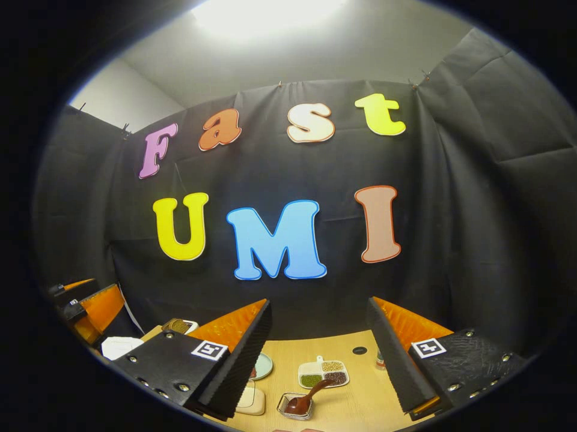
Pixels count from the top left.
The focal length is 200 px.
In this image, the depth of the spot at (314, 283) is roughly 63.4 cm.
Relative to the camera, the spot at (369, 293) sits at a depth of 60.8 cm.
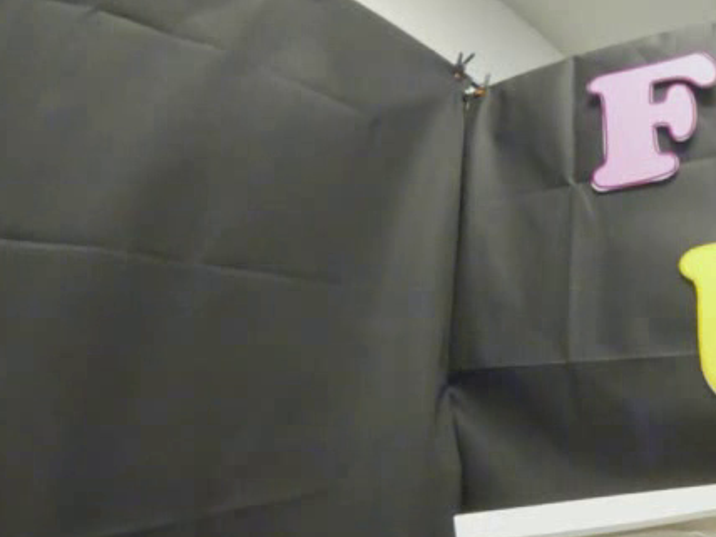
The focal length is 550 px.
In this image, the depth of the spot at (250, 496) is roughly 77.9 cm.
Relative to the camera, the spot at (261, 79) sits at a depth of 97.4 cm.
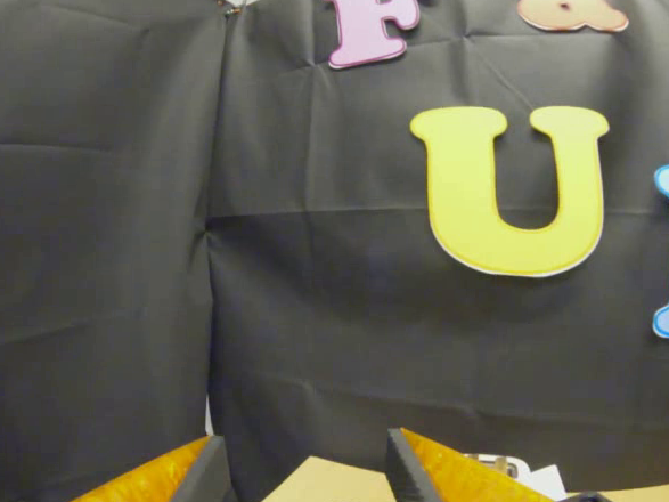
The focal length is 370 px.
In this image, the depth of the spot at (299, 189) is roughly 74.4 cm.
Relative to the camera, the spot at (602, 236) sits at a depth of 47.4 cm.
